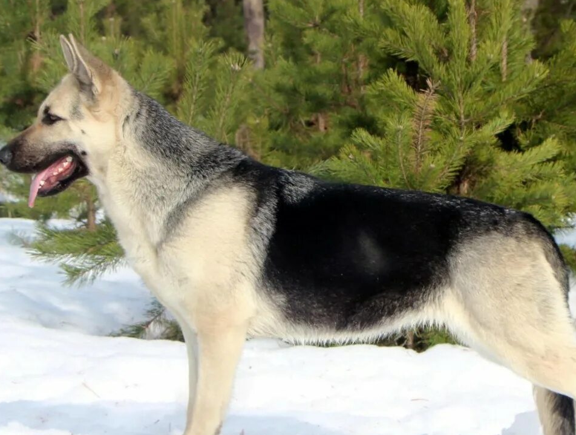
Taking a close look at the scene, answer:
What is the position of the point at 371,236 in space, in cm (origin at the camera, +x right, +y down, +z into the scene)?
(41, 9, 447)

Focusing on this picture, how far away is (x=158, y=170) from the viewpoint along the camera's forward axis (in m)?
4.77

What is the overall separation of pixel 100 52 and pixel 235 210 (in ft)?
11.4

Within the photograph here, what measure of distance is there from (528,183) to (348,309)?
283cm

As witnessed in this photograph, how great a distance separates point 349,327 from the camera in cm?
453

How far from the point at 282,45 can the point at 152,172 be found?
19.1ft

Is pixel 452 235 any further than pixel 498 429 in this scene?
No

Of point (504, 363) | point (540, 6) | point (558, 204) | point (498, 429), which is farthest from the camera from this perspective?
point (540, 6)

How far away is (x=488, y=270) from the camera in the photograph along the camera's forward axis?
4313 mm

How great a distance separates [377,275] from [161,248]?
1087 mm

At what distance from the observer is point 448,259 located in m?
4.36

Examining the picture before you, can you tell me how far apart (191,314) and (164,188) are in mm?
665

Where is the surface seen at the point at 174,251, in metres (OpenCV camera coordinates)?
(-0.56, 0.17, 4.57)

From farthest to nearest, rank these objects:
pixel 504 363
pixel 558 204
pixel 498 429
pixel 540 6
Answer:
1. pixel 540 6
2. pixel 558 204
3. pixel 498 429
4. pixel 504 363

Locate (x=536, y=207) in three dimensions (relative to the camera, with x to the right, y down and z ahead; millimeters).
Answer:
(1791, -69, 6526)

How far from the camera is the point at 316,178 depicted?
16.0 feet

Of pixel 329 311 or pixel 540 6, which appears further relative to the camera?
pixel 540 6

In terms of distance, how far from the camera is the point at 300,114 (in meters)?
8.36

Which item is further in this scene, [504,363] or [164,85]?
[164,85]

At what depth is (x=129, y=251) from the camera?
4.77 metres

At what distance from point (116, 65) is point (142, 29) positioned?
11.5m

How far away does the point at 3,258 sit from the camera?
9.60 metres

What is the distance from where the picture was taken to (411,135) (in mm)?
6163
